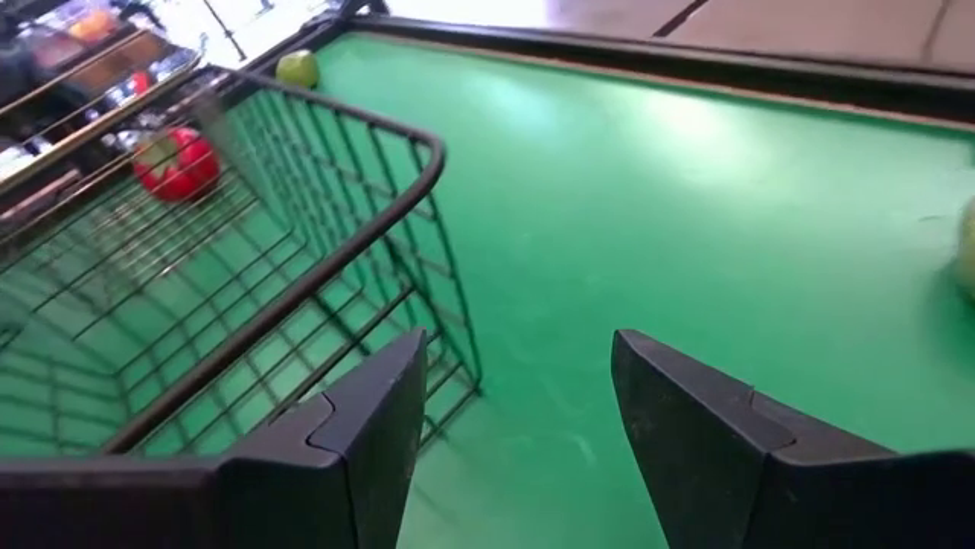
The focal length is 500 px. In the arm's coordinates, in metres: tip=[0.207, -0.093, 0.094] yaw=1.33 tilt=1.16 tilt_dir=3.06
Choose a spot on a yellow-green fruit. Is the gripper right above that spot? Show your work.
Yellow-green fruit: pixel (966, 241)
Going straight down, the gripper lands at: (613, 516)
Gap right in the image ≈ 0.148 m
Gap up in the image ≈ 0.073 m
Image right, in the arm's axes = (cos(yaw), sin(yaw)) = (cos(1.33), sin(1.33)) = (0.238, 0.971)
Image up, in the arm's axes = (-sin(yaw), cos(yaw)) = (-0.971, 0.238)
Move = gap right · image right + gap up · image up = 0.148 · (0.238, 0.971) + 0.073 · (-0.971, 0.238) = (-0.036, 0.161) m
New position = tip + move = (0.207, -0.093) + (-0.036, 0.161) = (0.171, 0.068) m
Distance to move = √((-0.036)² + 0.161²) = 0.165 m
Lined up (within 0.02 m)? 0.165 ≥ 0.02, so no
